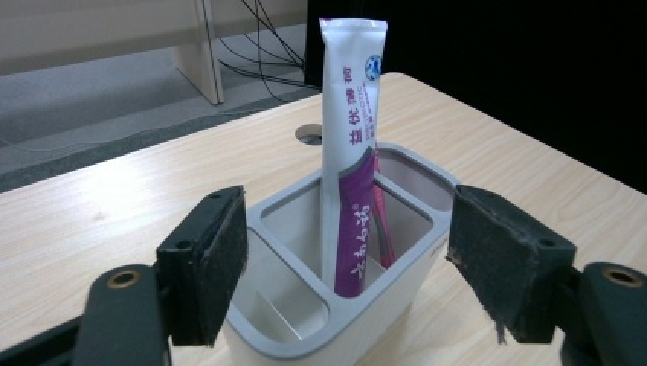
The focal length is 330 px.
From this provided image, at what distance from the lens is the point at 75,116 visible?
1.54 m

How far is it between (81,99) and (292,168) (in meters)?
1.77

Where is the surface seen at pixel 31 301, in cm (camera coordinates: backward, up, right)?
(-24.4, -8.7, -21.7)

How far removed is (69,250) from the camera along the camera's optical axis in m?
0.28

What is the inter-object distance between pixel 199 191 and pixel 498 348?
0.30 m

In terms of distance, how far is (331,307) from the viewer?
137 mm

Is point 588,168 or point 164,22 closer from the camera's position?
point 588,168

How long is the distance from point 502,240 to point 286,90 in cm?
185.7

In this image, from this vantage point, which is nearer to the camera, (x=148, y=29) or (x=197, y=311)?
(x=197, y=311)

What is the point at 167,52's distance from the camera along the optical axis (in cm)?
209.9

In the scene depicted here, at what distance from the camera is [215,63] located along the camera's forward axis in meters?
1.56

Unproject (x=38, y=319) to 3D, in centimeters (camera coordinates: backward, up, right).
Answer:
(-23.4, -9.7, -20.3)

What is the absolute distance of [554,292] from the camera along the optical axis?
68 mm

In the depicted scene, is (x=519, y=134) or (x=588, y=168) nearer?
(x=588, y=168)

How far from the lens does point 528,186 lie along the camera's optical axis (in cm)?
37.7

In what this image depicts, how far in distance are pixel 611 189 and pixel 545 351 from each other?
0.25m

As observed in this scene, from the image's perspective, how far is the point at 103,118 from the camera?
1.54 metres

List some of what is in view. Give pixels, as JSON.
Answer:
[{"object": "holder", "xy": [305, 336]}]
